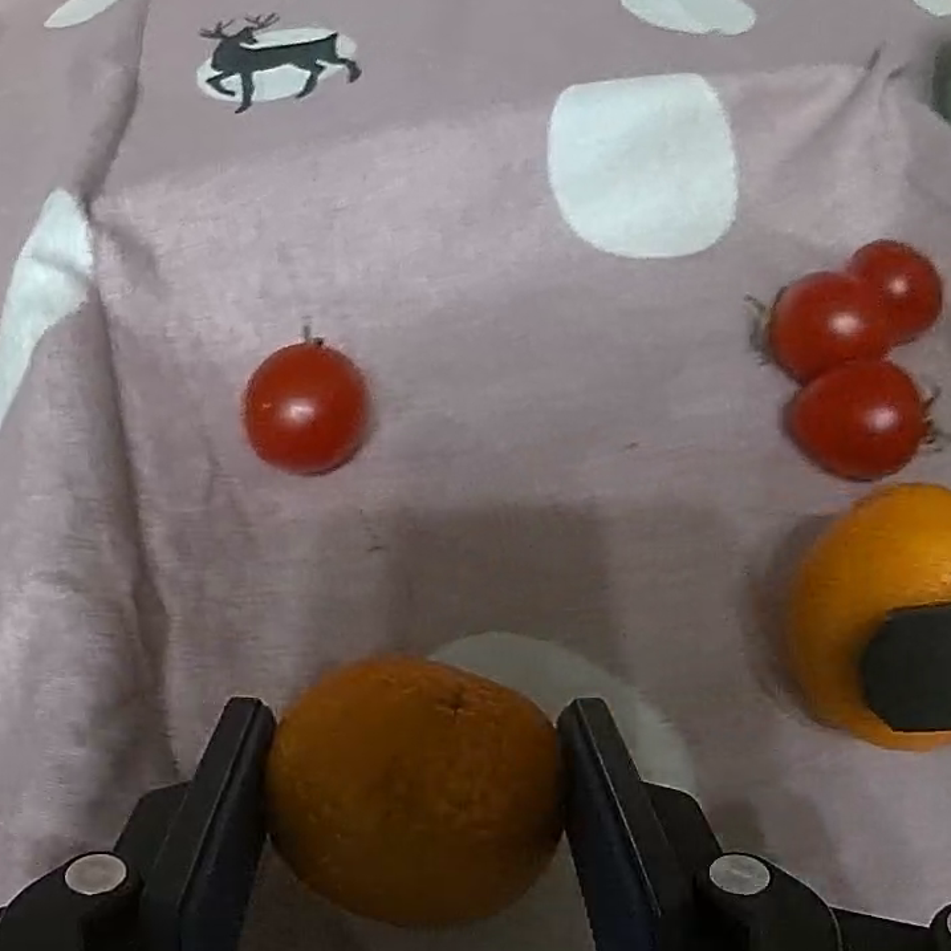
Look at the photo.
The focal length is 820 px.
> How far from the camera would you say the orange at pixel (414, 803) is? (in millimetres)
approximately 94 millimetres
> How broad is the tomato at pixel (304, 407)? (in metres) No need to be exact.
approximately 0.03 metres
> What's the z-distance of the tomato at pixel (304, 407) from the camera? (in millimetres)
approximately 170 millimetres
